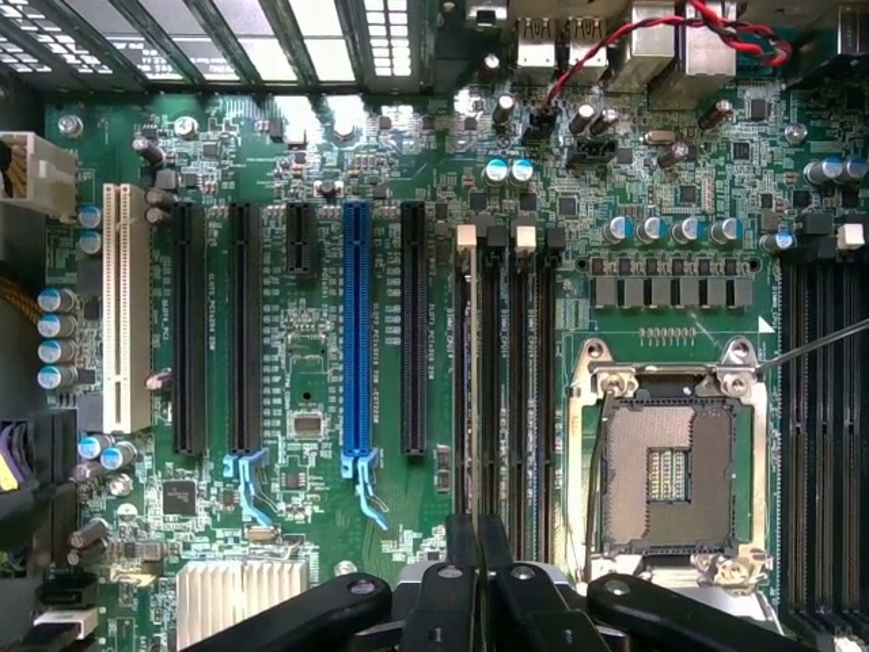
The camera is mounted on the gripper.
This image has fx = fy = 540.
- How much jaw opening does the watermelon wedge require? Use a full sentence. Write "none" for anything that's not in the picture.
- none
